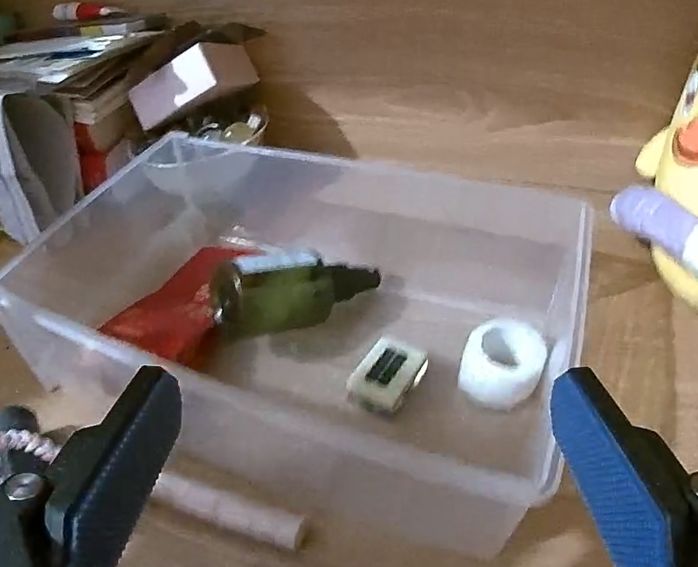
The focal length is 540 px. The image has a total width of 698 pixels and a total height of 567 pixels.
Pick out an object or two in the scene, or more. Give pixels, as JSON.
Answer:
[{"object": "bin", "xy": [572, 285]}]

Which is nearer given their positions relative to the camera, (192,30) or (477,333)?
(477,333)

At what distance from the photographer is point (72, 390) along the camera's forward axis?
265 mm

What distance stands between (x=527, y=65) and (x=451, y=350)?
0.677ft

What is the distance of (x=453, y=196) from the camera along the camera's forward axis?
0.888ft

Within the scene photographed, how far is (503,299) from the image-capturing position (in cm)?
30.0

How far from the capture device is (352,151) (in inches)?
16.54

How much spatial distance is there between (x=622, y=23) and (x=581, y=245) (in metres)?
0.19

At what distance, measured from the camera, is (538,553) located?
191mm

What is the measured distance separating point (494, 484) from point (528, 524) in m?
0.08

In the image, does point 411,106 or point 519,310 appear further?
point 411,106

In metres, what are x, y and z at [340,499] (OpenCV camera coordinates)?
(-0.004, 0.085, 0.201)

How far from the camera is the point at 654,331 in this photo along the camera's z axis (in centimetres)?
27.3

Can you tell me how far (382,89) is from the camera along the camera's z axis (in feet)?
1.25

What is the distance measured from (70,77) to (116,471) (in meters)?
0.32

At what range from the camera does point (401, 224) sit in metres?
0.30

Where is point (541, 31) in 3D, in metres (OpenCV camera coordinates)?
(0.130, -0.168, 0.317)

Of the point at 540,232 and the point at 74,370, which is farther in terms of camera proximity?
the point at 540,232
